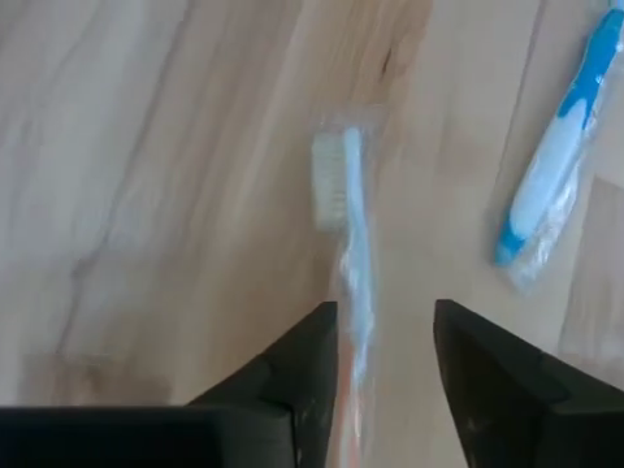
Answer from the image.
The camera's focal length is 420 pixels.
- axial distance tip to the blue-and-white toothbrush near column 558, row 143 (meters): 0.065
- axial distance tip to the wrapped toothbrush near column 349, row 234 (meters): 0.035
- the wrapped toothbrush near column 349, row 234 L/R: left
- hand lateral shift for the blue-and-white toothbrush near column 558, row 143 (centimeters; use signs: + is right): 6.8
